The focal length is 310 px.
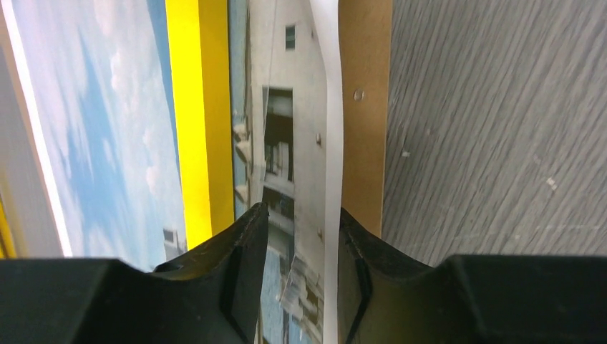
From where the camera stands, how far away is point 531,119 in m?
0.117

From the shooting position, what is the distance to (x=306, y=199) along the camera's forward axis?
147 millimetres

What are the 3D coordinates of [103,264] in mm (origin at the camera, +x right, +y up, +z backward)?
(-22, -10, -34)

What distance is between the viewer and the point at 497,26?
0.114 m

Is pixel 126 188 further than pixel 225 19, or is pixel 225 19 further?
pixel 126 188

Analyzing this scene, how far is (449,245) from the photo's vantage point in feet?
0.473

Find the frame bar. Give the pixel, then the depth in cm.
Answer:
(197, 122), 15.3 cm

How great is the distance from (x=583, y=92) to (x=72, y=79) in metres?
0.289

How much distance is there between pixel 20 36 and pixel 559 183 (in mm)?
347

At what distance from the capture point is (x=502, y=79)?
0.386ft

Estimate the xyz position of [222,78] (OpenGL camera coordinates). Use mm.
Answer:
(-41, 48, -155)

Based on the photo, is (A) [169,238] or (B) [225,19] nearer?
(B) [225,19]

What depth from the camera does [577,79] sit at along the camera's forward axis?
0.356ft

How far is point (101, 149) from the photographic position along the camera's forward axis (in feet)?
0.743

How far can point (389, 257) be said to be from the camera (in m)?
0.082

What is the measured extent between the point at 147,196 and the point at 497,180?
212 mm

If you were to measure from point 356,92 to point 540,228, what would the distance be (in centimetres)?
9.6

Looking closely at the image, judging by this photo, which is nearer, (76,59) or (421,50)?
(421,50)

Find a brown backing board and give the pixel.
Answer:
(366,107)
